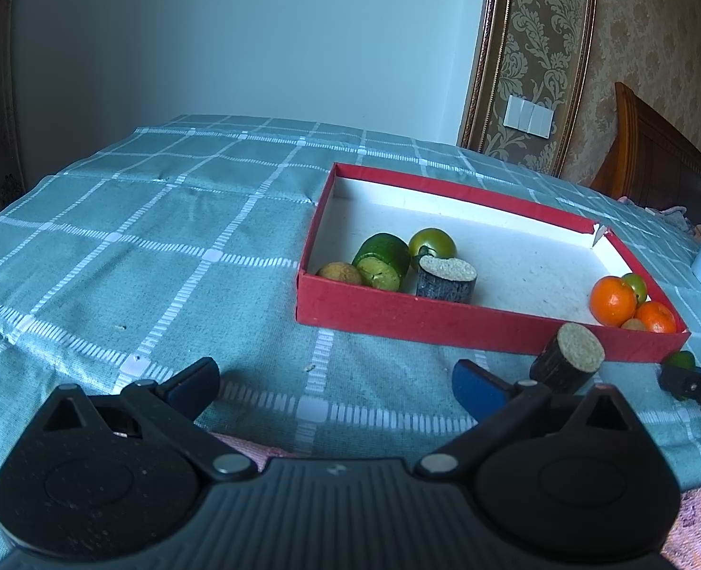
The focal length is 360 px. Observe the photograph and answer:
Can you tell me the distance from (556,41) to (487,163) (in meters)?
0.577

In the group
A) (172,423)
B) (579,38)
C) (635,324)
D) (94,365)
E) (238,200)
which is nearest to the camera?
(172,423)

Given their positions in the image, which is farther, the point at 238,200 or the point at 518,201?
the point at 518,201

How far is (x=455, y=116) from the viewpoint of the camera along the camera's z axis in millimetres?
814

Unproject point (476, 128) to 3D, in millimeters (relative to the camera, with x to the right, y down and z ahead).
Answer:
(330, -400, 811)

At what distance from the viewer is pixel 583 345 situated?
162mm

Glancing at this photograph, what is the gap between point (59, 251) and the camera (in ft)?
0.673

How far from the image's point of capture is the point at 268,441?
134 millimetres

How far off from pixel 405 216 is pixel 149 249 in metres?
0.222

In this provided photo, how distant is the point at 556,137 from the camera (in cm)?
86.7

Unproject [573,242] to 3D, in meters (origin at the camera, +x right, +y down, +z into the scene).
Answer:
(0.256, -0.047, 0.346)

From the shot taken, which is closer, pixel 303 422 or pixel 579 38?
pixel 303 422

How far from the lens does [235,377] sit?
157 mm

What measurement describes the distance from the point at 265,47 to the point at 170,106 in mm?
274

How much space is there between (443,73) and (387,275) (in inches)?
32.50

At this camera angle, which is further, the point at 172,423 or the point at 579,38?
the point at 579,38

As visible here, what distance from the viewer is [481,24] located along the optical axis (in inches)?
25.52

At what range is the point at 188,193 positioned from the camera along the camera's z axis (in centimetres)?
30.5

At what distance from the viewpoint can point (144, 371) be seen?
0.147 m

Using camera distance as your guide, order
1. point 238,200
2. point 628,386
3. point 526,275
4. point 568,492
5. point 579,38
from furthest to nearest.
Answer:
point 579,38, point 238,200, point 526,275, point 628,386, point 568,492

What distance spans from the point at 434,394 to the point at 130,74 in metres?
0.932

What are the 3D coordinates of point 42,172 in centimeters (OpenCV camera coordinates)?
(-86.8, -31.4, 67.7)

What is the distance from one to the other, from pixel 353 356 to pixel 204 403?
3.29 inches
